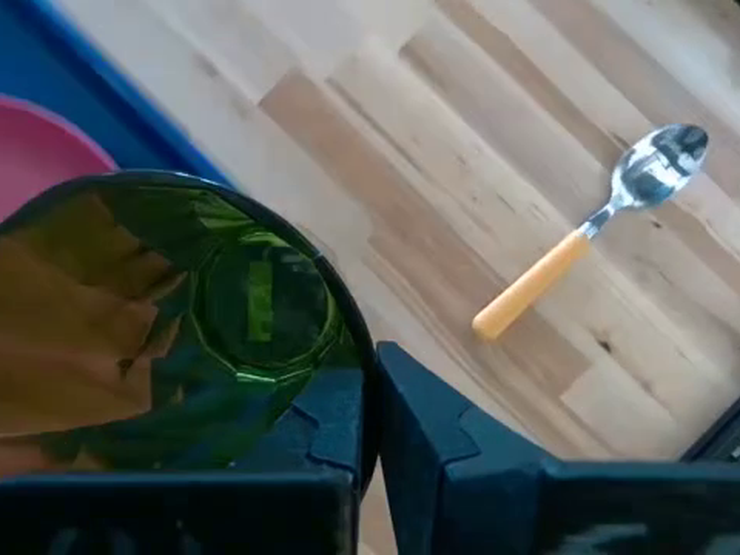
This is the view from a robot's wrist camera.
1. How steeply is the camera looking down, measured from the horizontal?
about 85 degrees
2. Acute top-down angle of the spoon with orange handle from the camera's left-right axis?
about 45 degrees
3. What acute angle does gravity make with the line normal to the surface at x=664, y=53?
about 0 degrees
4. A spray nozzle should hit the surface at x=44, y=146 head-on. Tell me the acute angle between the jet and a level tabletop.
about 51 degrees
